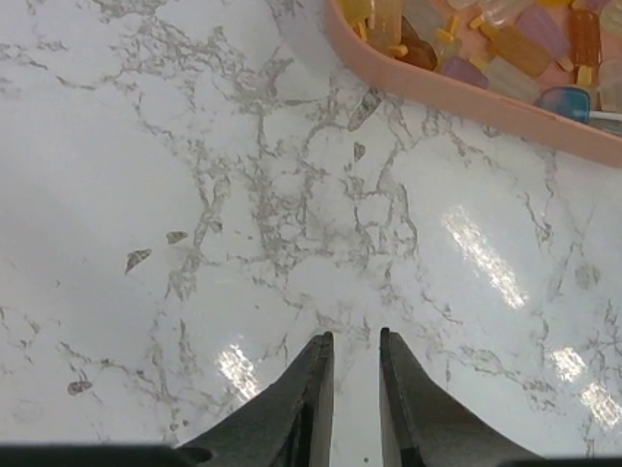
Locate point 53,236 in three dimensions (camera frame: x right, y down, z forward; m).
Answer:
(-0.114, 0.002, 0.265)

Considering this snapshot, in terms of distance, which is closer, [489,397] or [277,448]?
[277,448]

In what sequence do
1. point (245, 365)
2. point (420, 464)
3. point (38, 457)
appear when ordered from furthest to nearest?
point (245, 365)
point (420, 464)
point (38, 457)

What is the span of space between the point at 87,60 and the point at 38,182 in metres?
0.058

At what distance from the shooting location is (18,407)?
0.855ft

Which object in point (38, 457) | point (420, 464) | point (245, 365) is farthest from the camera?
point (245, 365)

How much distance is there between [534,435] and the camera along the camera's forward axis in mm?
265

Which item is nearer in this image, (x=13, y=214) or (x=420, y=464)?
(x=420, y=464)

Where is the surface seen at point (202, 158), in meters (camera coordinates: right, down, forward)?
(-0.049, -0.033, 0.269)

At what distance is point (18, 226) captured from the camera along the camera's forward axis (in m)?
0.265

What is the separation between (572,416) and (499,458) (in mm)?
232

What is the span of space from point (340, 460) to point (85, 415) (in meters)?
0.117

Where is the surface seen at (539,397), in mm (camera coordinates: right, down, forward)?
(111, 80, 266)

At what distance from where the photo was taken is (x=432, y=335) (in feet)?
0.876

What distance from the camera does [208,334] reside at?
0.264 metres

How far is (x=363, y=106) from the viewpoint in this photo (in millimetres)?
272

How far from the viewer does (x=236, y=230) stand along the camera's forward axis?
0.878 feet

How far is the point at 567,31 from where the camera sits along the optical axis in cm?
27.0

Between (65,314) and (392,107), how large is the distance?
176mm

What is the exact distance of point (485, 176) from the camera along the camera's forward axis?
27.2 cm

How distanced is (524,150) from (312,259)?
11.5 centimetres

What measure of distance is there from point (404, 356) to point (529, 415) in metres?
0.179

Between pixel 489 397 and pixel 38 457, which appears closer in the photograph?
pixel 38 457
